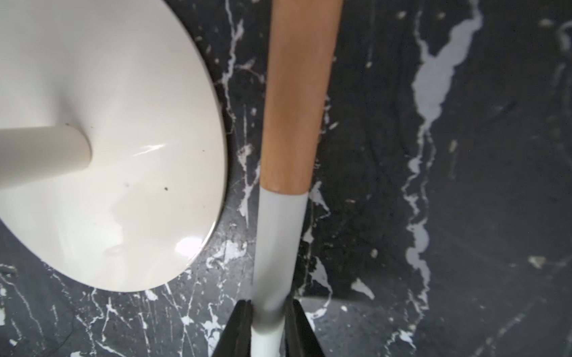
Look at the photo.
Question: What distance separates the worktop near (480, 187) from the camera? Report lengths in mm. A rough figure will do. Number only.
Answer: 84

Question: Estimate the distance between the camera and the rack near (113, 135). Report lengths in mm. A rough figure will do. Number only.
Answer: 88

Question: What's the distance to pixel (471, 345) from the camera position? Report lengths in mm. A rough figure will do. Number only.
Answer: 100

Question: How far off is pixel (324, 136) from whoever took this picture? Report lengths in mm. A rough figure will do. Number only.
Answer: 84

